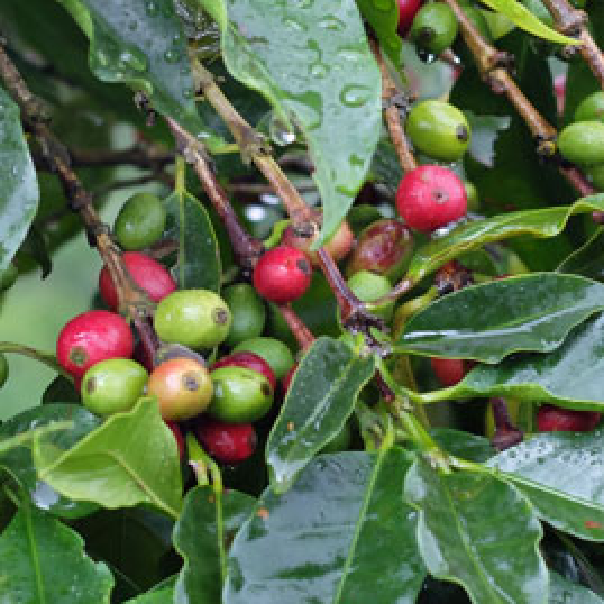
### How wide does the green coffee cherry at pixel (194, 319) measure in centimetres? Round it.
Approximately 1 centimetre.

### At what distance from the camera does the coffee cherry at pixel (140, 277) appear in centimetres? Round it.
Approximately 41 centimetres.

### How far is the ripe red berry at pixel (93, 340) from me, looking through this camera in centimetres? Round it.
Approximately 39 centimetres.

